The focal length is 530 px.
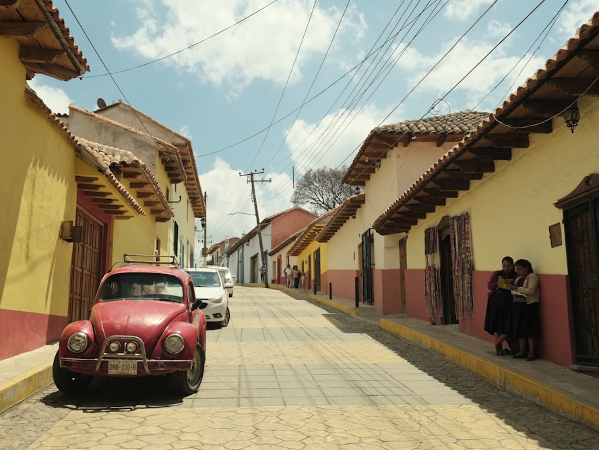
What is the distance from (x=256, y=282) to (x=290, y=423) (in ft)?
170

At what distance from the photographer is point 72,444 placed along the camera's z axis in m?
4.33

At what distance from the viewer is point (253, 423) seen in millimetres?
5034

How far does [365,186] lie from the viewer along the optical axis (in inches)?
800

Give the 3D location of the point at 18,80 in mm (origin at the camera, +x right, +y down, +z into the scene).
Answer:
(-3888, -1996, 7237)

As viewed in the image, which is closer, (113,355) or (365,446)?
(365,446)

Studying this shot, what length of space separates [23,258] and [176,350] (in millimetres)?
3267

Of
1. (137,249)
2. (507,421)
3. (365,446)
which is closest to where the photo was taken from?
(365,446)

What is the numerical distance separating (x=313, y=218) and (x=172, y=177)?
28.9 metres

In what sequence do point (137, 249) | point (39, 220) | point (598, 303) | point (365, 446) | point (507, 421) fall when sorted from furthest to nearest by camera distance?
point (137, 249), point (39, 220), point (598, 303), point (507, 421), point (365, 446)

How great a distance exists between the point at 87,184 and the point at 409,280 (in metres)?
8.99

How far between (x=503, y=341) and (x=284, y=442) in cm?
518

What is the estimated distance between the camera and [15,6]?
20.1ft

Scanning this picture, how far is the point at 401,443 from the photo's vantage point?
176 inches

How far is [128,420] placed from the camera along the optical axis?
16.6 ft

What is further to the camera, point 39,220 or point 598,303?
point 39,220

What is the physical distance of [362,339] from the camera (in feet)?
37.9

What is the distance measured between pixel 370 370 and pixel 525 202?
11.5 ft

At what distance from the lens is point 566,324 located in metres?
7.01

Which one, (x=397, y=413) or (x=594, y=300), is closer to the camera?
(x=397, y=413)

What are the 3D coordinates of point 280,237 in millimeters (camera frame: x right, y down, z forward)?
(-1803, 1155, 50439)

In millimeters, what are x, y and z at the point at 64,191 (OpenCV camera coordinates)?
(-4081, -585, 9096)

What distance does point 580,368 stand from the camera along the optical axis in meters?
6.71
